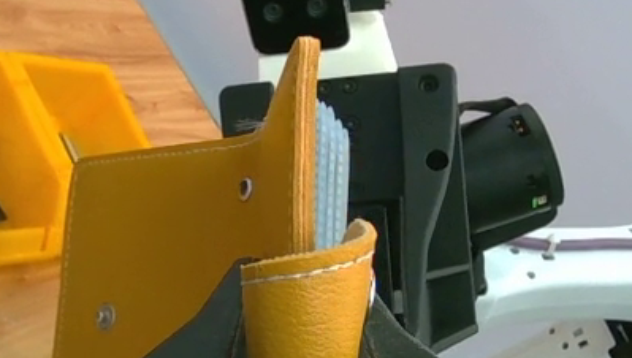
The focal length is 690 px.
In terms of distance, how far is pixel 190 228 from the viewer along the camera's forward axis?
6.73 inches

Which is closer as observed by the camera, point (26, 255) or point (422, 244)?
point (422, 244)

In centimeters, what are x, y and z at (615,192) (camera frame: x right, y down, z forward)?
(35.8, 1.6, 82.0)

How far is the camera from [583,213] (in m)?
0.838

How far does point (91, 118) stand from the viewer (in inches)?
27.23

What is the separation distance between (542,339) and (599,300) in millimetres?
149

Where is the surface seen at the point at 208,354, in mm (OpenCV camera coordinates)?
(-15, 24, 93)

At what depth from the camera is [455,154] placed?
26.0 centimetres

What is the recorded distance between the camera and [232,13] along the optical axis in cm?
101.3

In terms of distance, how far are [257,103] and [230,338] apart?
0.170 metres

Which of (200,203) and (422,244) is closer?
(200,203)

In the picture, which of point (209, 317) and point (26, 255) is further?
point (26, 255)

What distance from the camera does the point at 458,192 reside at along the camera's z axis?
259 millimetres

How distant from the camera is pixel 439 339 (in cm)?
25.0

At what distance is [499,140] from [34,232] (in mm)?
386

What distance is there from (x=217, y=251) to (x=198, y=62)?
0.916 meters

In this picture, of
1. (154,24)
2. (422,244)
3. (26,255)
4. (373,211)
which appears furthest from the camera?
(154,24)

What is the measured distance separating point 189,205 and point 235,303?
0.197 feet

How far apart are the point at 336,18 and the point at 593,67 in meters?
0.628

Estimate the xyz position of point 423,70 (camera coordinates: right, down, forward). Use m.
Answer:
(0.041, -0.041, 0.260)

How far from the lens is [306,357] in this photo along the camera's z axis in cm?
10.2

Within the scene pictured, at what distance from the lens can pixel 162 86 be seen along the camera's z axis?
901 millimetres

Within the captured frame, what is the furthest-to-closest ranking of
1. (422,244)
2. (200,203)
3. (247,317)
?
1. (422,244)
2. (200,203)
3. (247,317)
